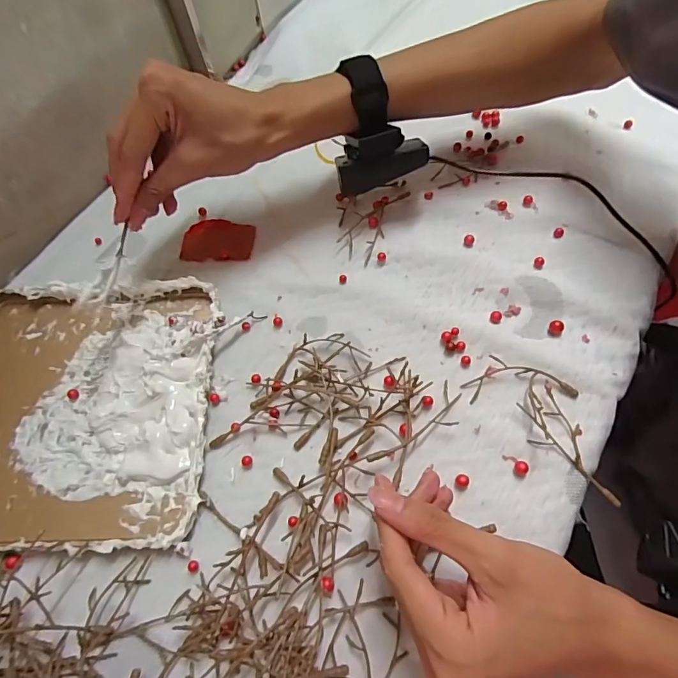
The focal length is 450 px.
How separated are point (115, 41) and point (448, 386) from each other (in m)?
0.411

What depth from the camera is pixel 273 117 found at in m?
0.308

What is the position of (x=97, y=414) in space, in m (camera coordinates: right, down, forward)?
(-0.168, 0.053, 0.313)

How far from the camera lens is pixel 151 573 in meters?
0.274

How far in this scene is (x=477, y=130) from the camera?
0.428 metres

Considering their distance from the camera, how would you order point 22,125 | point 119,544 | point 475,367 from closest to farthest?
point 119,544
point 475,367
point 22,125

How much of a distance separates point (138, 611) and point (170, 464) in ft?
0.278

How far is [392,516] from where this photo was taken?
8.79 inches

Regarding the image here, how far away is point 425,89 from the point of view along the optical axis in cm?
33.1

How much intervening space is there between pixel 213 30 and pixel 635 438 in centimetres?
60.3

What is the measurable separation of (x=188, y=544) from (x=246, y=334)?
0.489 feet

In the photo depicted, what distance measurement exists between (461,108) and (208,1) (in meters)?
0.308

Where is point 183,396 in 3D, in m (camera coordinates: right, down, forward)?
(-0.109, 0.041, 0.317)

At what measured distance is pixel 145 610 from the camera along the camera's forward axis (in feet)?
0.868

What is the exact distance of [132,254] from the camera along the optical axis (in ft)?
1.262

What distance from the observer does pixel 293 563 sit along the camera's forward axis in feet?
0.854

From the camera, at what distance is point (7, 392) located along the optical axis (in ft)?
1.092

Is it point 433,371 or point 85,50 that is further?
point 85,50

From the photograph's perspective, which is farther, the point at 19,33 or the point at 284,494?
the point at 19,33

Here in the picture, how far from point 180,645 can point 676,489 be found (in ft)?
1.329

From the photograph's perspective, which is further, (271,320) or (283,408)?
(271,320)

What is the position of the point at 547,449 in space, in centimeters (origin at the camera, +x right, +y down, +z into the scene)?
(13.5, 7.2, 29.1)

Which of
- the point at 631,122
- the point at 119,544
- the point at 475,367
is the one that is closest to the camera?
the point at 119,544
